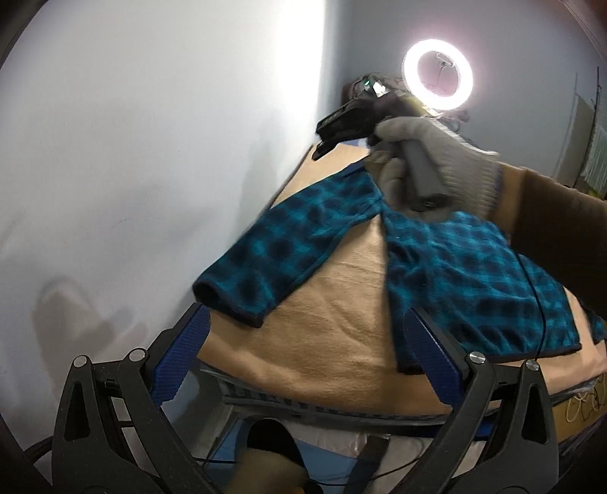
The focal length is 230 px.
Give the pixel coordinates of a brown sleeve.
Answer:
(550, 213)

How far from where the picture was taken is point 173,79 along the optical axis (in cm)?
16.3

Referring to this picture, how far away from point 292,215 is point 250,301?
0.199m

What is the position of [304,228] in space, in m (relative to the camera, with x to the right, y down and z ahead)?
(0.004, -0.025, 0.414)

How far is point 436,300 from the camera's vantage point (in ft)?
0.980

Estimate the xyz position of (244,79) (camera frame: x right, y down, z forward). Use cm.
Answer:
(-8.4, -24.0, 28.0)

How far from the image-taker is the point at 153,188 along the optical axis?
19.1 centimetres

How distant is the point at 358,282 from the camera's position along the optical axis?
334 mm

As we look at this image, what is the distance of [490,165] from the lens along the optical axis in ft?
0.423

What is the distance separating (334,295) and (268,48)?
42.3 centimetres

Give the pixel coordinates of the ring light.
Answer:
(438, 74)

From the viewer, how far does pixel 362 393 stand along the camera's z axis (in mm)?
215

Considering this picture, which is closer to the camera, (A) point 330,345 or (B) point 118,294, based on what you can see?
(B) point 118,294

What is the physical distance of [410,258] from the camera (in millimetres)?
359

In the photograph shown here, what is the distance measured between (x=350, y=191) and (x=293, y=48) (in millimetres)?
360

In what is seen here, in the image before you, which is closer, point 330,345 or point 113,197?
point 113,197

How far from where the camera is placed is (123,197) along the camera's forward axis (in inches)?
6.17

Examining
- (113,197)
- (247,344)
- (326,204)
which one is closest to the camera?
(113,197)

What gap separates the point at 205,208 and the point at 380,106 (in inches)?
9.62
